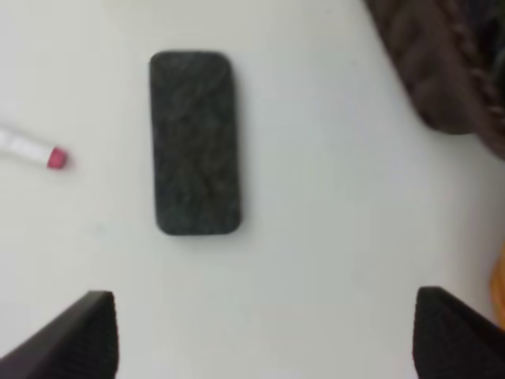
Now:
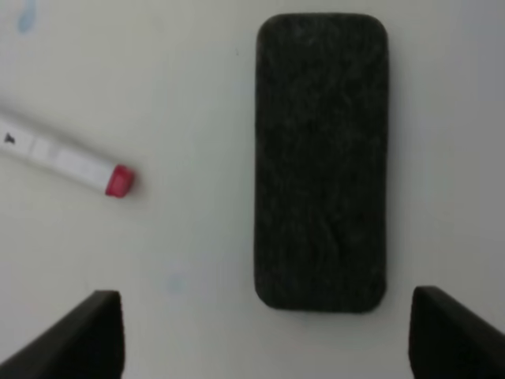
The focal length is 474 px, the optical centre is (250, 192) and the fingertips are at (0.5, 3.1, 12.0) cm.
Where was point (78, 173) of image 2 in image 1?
[27, 153]
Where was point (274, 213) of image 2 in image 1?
[166, 174]
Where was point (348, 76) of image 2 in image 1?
[208, 87]
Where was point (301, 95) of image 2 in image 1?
[179, 99]
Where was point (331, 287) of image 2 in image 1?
[206, 219]
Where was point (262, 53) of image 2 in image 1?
[152, 74]
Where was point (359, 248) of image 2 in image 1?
[222, 193]
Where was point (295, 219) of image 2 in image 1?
[180, 177]
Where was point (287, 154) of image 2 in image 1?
[172, 136]
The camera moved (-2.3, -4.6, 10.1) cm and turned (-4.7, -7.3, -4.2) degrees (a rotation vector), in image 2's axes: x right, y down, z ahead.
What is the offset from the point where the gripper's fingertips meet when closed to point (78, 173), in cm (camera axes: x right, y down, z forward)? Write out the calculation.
In image 1: (27, 153)
Lens distortion: small
Corrected for the turn = (27, 153) rotated by (4.7, 7.3, 4.2) degrees = (100, 103)
Disparity in y = 103 − 173 = -70 px
Pixels from centre = 103 − 192 = -89 px
Depth = (focal length × move down − pixels from centre × move ahead) / disparity = (474 × (-4.6) − (-89) × 10.1) / (-70) = (-2180.4 − (-898.9)) / (-70) = -1281.5 / (-70) = 18.3 cm
Right of the camera = (x − centre x) × depth / focal length = (78 − 250) × 18.3 / 474 = -6.6 cm
Down from the camera = (y − centre y) × depth / focal length = (173 − 192) × 18.3 / 474 = -0.7 cm
From the fingertips = (right, down, depth) − fingertips = (-6.6, -0.7, 18.3) − (0.5, 3.1, 12.0) = (-7.1, -3.8, 6.3) cm
If I closed now, would that point be between the fingertips? no
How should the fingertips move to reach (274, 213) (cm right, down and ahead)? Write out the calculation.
In image 1: (166, 174)
Lens distortion: small
Corrected for the turn = (166, 174) rotated by (4.7, 7.3, 4.2) degrees = (230, 131)
Disparity in y = 131 − 213 = -82 px
Pixels from centre = 131 − 192 = -61 px
Depth = (focal length × move down − pixels from centre × move ahead) / disparity = (474 × (-4.6) − (-61) × 10.1) / (-82) = (-2180.4 − (-616.1)) / (-82) = -1564.3 / (-82) = 19.1 cm
Right of the camera = (x − centre x) × depth / focal length = (274 − 250) × 19.1 / 474 = 1.0 cm
Down from the camera = (y − centre y) × depth / focal length = (213 − 192) × 19.1 / 474 = 0.8 cm
From the fingertips = (right, down, depth) − fingertips = (1.0, 0.8, 19.1) − (0.5, 3.1, 12.0) = (0.5, -2.3, 7.1) cm
If I closed now, would that point be between the fingertips? no
